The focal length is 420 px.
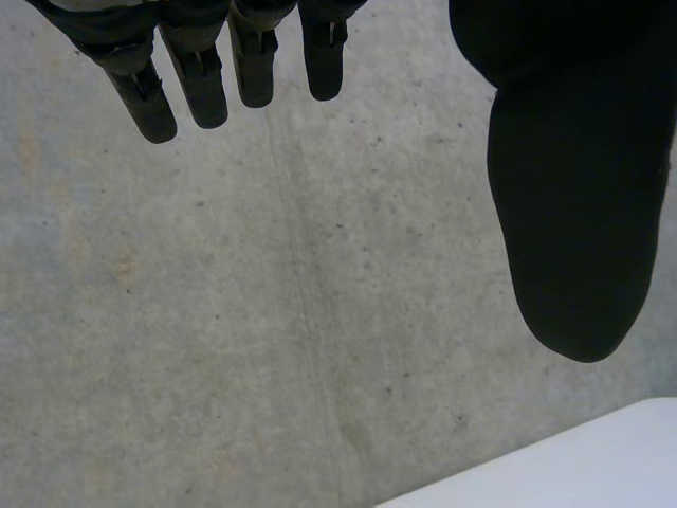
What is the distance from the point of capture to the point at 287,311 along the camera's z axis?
63.0 centimetres

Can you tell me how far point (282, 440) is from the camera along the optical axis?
0.59 meters

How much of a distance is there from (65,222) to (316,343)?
0.39 m

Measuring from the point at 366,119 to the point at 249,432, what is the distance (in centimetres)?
54.5

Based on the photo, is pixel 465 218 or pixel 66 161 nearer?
pixel 66 161

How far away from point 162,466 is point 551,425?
0.64 m

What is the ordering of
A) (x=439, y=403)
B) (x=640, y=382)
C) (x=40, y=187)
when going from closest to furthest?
(x=40, y=187) < (x=439, y=403) < (x=640, y=382)

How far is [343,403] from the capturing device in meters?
0.63

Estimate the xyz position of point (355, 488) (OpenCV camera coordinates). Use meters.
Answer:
(0.024, 0.340, 0.607)

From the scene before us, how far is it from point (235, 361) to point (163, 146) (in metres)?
0.34

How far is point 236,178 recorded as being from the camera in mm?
646

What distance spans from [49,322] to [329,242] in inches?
15.78

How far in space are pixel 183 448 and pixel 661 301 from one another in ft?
3.16

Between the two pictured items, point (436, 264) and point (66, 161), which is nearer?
point (66, 161)

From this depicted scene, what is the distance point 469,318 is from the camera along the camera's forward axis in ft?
2.38

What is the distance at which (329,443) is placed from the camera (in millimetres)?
609

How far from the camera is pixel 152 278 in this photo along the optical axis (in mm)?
581

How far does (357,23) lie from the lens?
0.76 meters

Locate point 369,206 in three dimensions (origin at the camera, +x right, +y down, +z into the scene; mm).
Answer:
(51, -86, 708)

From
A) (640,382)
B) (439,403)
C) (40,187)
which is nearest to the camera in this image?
(40,187)

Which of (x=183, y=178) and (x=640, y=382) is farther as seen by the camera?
(x=640, y=382)

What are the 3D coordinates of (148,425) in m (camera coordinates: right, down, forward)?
(-0.252, 0.222, 0.543)

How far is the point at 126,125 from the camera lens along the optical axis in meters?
0.61
